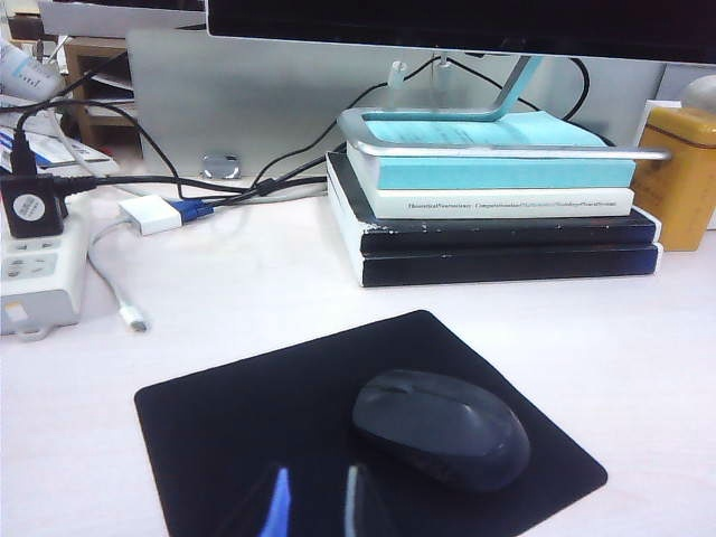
Is the mouse at (x=445, y=425) small enough across to fit a 80mm opening? Write 1 for yes and 0 for no. -> 1
The mouse at (x=445, y=425), length end to end in millimetres? No need to be exact. -> 96mm.
